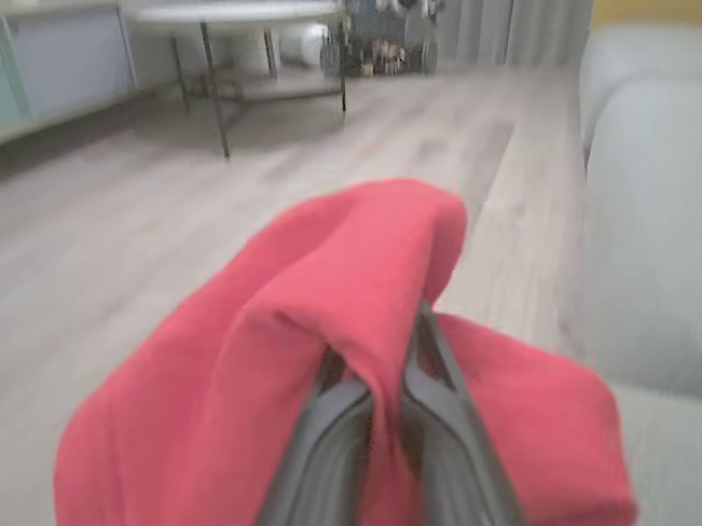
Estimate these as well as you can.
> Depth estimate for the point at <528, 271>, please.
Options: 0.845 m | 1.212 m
1.212 m
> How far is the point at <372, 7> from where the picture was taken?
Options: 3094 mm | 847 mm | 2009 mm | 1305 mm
3094 mm
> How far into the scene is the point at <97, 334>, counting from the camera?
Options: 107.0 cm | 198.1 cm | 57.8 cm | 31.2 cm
107.0 cm
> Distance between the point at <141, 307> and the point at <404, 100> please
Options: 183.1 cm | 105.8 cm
183.1 cm
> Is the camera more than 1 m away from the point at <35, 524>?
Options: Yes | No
No
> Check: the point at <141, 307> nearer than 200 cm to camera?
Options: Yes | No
Yes
